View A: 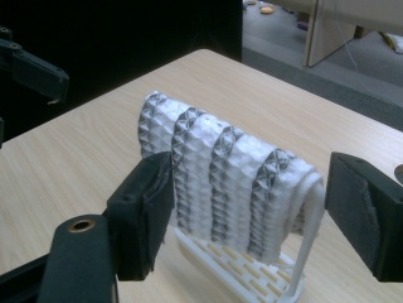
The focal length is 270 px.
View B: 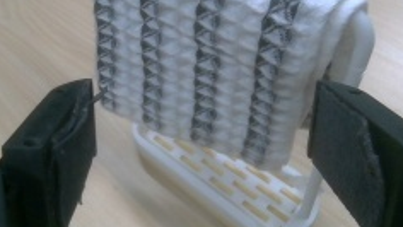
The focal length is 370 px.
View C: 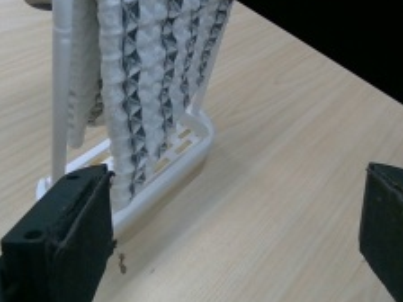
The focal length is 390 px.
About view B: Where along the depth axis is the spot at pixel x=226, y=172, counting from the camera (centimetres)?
30.4
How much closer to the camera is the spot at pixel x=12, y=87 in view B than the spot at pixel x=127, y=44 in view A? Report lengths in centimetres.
84.9
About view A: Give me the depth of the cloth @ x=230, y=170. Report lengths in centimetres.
17.6
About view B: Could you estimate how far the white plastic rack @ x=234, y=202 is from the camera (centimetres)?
29.0
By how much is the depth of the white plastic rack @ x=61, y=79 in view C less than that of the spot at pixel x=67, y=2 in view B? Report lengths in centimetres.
31.9
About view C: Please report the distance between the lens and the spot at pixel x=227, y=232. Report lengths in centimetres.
30.6
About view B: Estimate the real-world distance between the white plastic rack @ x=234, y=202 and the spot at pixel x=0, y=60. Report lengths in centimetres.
31.9
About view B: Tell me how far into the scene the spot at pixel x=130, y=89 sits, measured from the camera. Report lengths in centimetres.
23.9
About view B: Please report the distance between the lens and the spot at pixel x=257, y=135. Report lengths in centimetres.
22.3
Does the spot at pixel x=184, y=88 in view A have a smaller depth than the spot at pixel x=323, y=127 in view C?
nope
